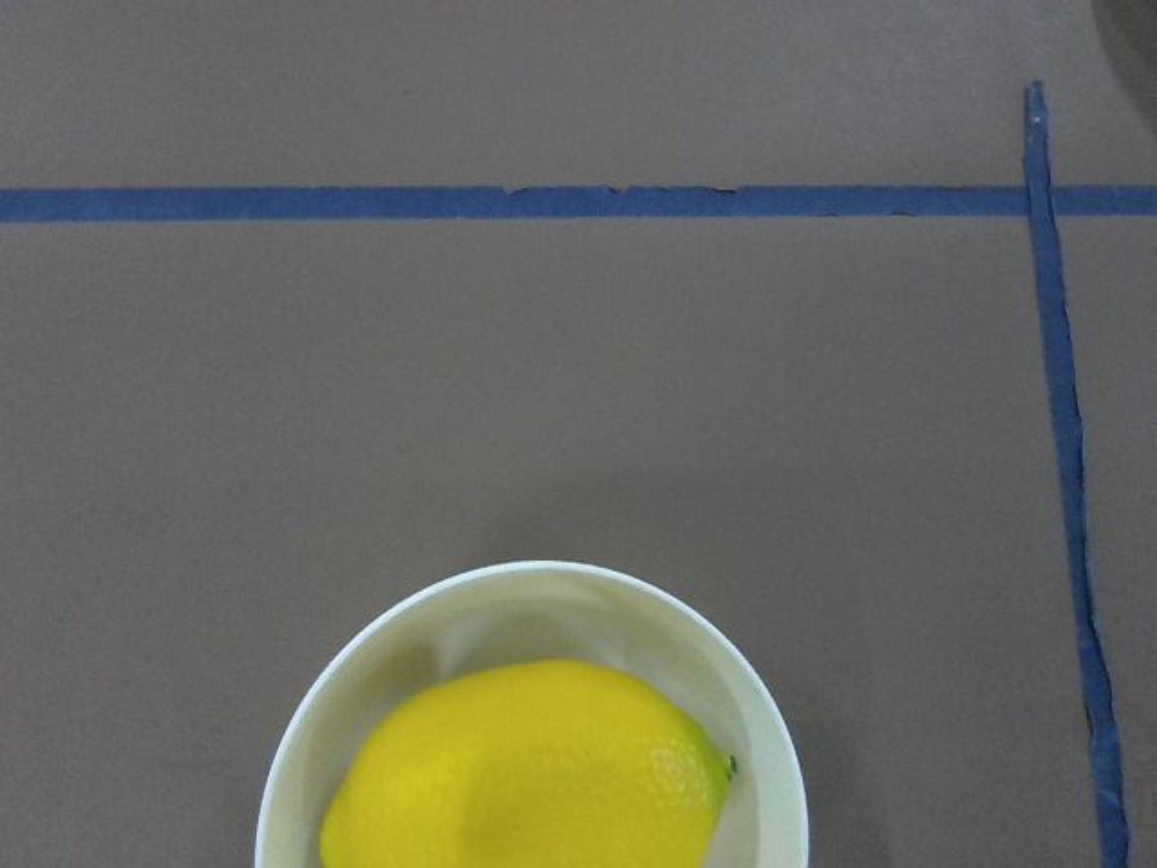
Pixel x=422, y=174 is 0.0 centimetres above the table.
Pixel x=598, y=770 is 4.7 centimetres above the table.
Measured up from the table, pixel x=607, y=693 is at 3.9 centimetres.
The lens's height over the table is 24.2 centimetres.
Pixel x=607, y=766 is 4.7 centimetres above the table.
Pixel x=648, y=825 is 4.7 centimetres above the table.
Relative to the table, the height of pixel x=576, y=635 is 1.9 centimetres.
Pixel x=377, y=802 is 4.5 centimetres above the table.
